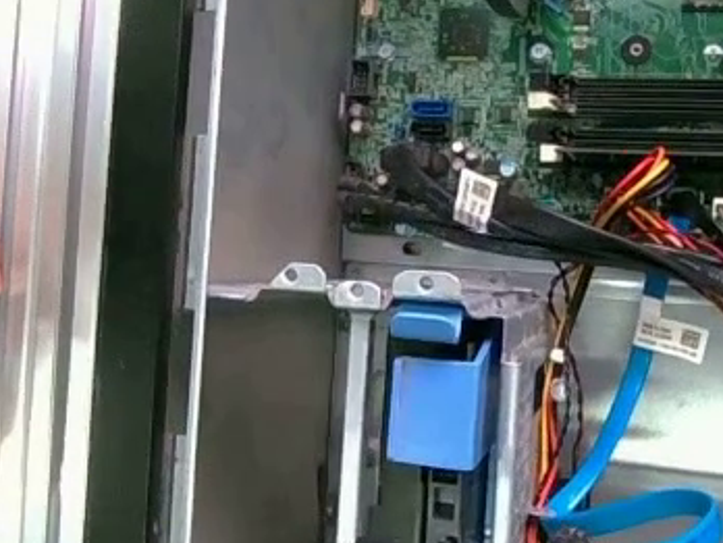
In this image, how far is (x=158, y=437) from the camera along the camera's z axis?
0.213 meters

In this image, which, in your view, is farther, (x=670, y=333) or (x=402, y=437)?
(x=670, y=333)

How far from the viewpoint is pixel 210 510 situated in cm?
26.7

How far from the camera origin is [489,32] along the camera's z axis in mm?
338

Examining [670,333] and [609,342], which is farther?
[609,342]

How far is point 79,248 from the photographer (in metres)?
0.427

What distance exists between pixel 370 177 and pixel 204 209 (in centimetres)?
14.7

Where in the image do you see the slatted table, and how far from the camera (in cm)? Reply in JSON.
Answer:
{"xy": [15, 136], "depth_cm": 44.0}

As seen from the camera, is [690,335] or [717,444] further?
[717,444]

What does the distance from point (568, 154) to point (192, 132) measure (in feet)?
0.524

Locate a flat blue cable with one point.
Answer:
(643, 514)

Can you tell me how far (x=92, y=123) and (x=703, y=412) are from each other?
0.319 m

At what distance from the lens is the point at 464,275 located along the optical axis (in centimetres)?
35.1

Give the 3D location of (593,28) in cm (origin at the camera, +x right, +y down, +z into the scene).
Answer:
(9.4, -9.9, 32.4)

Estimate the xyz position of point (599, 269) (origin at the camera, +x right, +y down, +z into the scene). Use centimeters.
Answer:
(9.9, -0.1, 33.8)

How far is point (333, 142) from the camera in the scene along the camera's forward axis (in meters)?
0.344

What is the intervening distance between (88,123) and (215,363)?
0.210 metres

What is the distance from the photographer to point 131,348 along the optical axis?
212mm

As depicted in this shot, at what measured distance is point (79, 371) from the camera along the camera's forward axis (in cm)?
42.8
